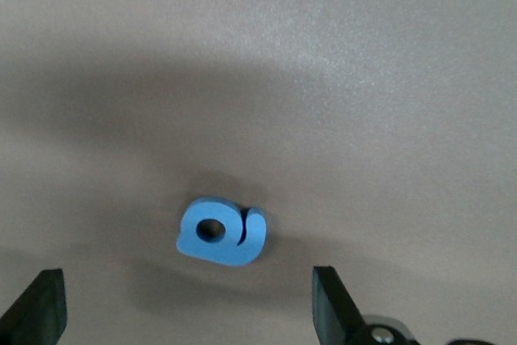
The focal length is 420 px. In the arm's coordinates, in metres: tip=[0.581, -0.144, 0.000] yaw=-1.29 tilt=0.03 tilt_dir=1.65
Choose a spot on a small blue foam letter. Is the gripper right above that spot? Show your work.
Small blue foam letter: at (235, 245)
Spot straight below the gripper: (190, 269)
Error right in the image ≈ 0.018 m
Error up in the image ≈ 0.011 m
Image right, in the arm's axes = (cos(yaw), sin(yaw)) = (cos(-1.29), sin(-1.29)) = (0.277, -0.961)
Image up, in the arm's axes = (-sin(yaw), cos(yaw)) = (0.961, 0.277)
Move = error right × image right + error up × image up = 0.018 × (0.277, -0.961) + 0.011 × (0.961, 0.277) = (0.016, -0.014) m
Target = tip + move = (0.581, -0.144) + (0.016, -0.014) = (0.597, -0.158) m
Length of the move = √(0.016² + (-0.014)²) = 0.021 m
Lined up (within 0.02 m)? 0.021 ≥ 0.02, so no
